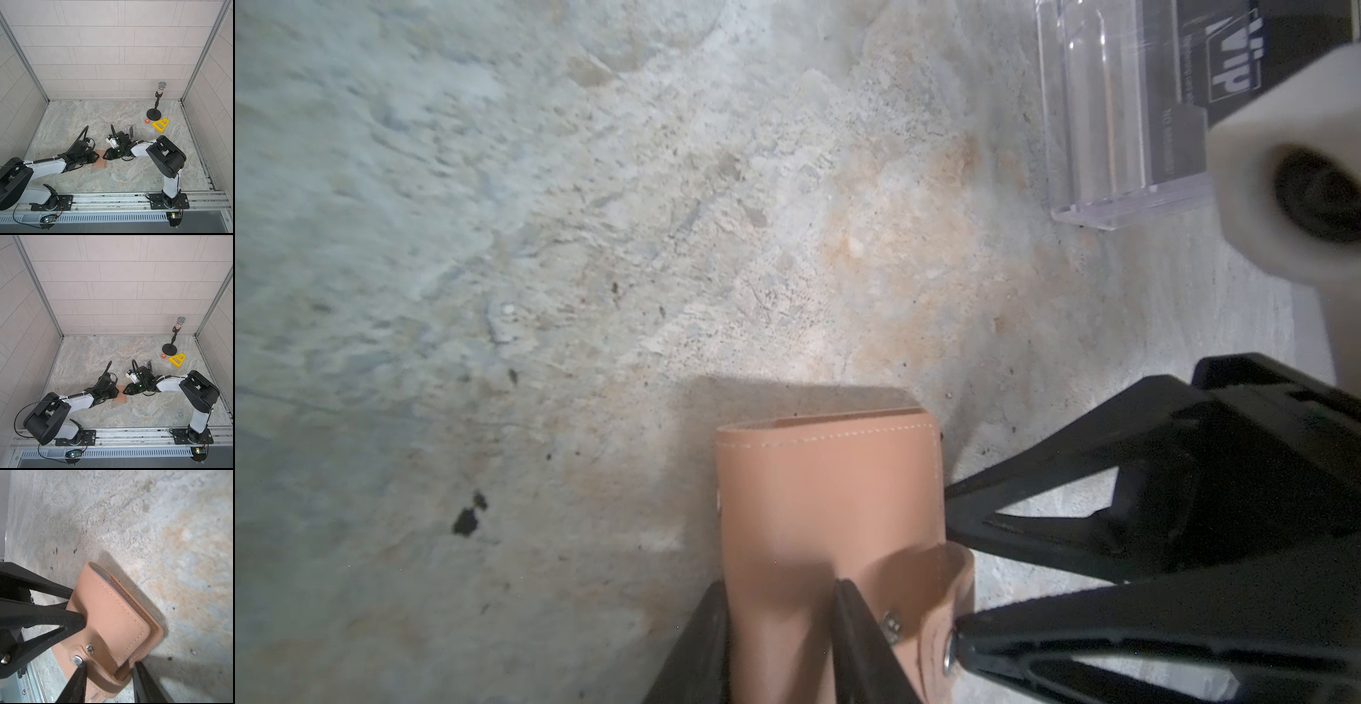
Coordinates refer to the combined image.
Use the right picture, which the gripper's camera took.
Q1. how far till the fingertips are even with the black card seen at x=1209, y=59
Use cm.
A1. 14.1 centimetres

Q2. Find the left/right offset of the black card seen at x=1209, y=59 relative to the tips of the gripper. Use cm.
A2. 18.4 centimetres to the right

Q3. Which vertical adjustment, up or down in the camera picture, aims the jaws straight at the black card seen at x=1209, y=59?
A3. up

